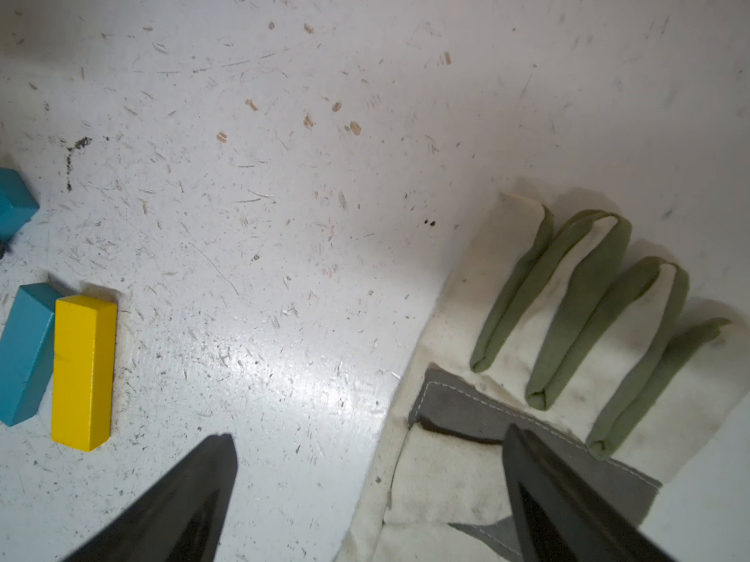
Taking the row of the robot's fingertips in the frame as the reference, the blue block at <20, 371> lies above it.
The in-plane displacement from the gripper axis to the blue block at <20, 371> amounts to 21.9 centimeters to the left and 5.3 centimeters down.
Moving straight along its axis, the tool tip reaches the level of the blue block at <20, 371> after 9.2 centimeters.
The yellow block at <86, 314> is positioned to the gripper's left.
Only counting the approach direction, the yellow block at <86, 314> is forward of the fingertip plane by 9.5 centimeters.
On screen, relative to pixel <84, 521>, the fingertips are higher.
